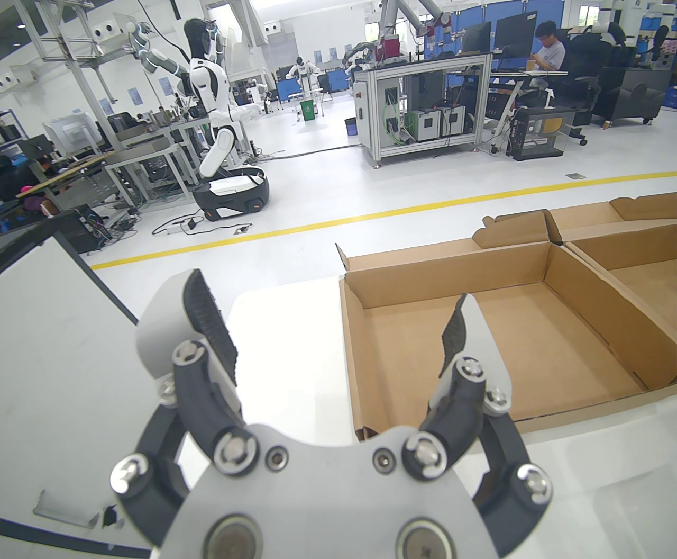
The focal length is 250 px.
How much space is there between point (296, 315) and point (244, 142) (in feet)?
13.633

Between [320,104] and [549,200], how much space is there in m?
5.628

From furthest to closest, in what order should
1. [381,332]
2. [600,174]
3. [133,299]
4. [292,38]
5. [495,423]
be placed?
[292,38]
[600,174]
[133,299]
[381,332]
[495,423]

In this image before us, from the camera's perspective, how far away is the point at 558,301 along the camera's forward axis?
347mm

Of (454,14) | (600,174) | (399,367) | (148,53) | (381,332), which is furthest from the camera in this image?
(454,14)

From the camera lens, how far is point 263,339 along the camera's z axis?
407 mm

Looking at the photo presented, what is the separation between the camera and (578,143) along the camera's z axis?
2.533 metres

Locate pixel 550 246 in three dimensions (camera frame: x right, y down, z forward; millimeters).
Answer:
(323, -54, 357)

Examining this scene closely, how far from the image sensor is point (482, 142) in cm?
281.7

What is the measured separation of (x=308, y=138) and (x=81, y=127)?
10.112 feet

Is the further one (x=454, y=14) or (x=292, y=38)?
(x=292, y=38)

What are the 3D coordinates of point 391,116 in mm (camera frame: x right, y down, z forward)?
(652, -1763, 2630)

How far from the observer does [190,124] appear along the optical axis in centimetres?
281.6

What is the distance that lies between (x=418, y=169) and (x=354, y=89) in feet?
4.147

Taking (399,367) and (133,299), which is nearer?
(399,367)

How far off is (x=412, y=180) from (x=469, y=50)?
175.0 cm

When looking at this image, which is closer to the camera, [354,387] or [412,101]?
[354,387]

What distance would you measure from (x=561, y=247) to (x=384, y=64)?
3.002 meters

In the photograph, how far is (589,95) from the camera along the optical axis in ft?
7.698

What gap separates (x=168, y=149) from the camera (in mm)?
2813

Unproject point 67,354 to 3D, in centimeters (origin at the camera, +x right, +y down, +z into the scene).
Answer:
(-40.5, 11.0, 36.3)

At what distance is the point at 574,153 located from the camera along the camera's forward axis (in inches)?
92.15

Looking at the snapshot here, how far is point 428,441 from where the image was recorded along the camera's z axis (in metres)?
0.062
